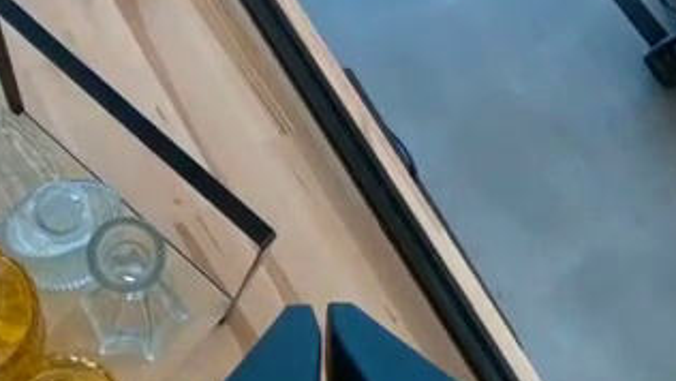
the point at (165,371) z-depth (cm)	42.5
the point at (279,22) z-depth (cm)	57.8
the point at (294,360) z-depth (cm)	8.1
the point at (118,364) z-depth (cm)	41.2
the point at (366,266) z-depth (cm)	53.0
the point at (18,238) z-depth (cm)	35.7
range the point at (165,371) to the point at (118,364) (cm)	3.0
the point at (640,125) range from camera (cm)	177.4
